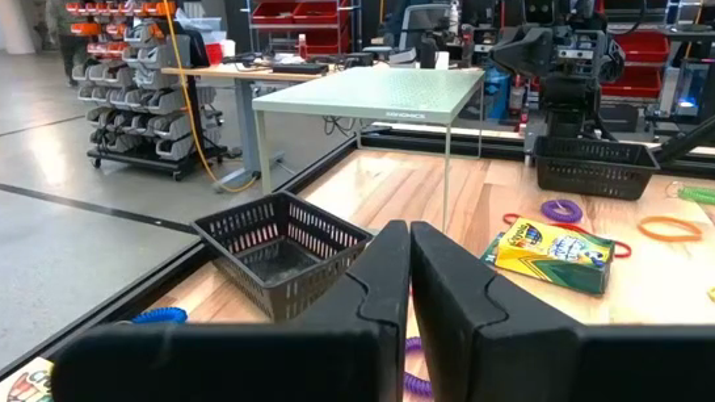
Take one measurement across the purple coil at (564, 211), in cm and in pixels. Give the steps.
Actual size: about 5.0 cm
Edge pixels: (541, 211), (581, 211)
Size in the image = 581 - 541 = 40 px
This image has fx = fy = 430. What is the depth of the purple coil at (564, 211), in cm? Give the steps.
Depth = focal length * actual size / size in the image = 430 * 5.0 / 40 = 53.8 cm
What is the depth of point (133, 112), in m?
2.803
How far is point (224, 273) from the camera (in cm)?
41.1
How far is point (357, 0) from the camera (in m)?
4.528
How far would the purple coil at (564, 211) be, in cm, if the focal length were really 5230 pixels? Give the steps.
Depth = focal length * actual size / size in the image = 5230 * 5.0 / 40 = 653.8 cm
